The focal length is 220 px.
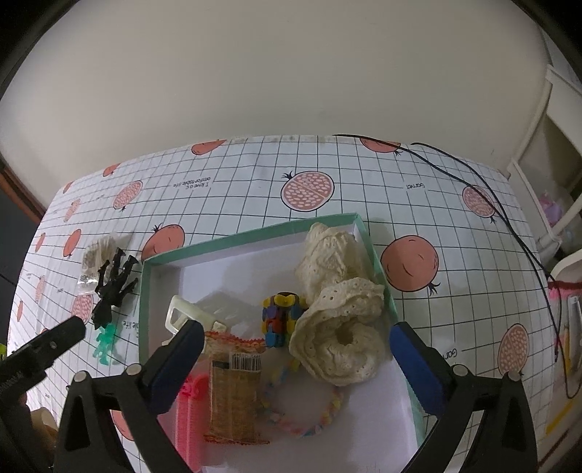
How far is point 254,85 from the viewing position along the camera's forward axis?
261 mm

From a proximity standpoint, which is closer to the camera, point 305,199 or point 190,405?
point 190,405

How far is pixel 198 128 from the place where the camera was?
12.64 inches

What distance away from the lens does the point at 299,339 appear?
0.142 metres

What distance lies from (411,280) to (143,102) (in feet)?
1.578

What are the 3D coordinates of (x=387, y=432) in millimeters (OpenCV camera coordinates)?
(78, 149, 128)

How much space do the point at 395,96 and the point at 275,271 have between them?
0.978 ft

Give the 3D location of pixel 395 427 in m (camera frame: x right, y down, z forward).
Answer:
(0.085, 0.146, 0.129)

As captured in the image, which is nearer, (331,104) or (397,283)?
(397,283)

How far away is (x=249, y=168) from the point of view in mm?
296

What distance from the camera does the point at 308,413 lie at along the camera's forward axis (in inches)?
5.74

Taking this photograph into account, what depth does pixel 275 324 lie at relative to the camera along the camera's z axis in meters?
0.162

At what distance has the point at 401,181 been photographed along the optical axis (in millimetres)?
260

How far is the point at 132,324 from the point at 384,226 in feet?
1.001

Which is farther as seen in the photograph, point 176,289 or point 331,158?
point 331,158

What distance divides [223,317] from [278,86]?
31.3 centimetres

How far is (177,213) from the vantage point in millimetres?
269
